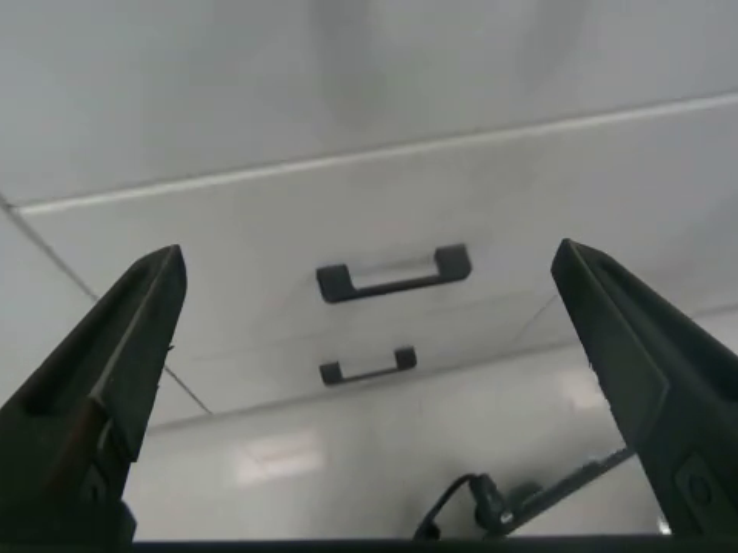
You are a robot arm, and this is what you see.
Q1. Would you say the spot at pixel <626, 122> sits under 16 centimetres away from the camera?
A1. no

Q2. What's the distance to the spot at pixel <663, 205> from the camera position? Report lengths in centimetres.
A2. around 36 centimetres

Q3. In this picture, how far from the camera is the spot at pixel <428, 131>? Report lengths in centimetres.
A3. around 23 centimetres

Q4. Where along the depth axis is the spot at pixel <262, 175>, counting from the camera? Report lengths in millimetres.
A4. around 226 millimetres

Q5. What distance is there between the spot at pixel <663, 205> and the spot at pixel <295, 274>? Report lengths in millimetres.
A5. around 258 millimetres

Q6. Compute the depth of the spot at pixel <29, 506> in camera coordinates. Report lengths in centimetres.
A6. around 6 centimetres

